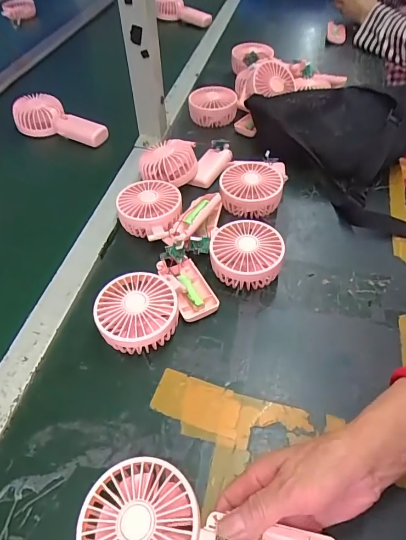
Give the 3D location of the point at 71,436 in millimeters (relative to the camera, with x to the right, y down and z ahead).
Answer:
(-124, 157, 354)

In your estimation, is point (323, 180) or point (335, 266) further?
point (323, 180)

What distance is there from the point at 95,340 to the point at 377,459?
0.287 m

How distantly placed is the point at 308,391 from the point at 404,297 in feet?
0.557

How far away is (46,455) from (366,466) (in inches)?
10.71

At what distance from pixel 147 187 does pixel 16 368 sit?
0.284 metres

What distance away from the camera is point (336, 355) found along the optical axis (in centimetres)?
40.2

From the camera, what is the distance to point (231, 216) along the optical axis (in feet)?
1.766

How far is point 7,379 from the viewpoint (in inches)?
15.06

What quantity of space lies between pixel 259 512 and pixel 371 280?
30.0 cm

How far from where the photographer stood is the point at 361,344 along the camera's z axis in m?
0.407

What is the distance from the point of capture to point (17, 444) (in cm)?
35.0

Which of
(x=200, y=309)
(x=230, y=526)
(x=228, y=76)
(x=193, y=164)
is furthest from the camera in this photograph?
(x=228, y=76)

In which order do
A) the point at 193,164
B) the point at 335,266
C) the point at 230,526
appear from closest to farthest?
1. the point at 230,526
2. the point at 335,266
3. the point at 193,164

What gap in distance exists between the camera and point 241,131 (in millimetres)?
671

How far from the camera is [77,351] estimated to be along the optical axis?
40.7 centimetres

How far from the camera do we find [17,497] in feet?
1.059

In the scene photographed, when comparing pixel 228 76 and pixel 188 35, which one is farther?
pixel 188 35

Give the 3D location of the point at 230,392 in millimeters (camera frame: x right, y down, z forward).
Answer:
(27, 123, 377)

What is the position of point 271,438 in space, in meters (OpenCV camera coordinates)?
(0.064, 0.157, 0.349)

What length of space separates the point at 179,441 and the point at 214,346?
0.102 meters

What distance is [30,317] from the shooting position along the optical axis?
1.396ft

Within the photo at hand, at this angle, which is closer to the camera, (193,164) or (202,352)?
(202,352)
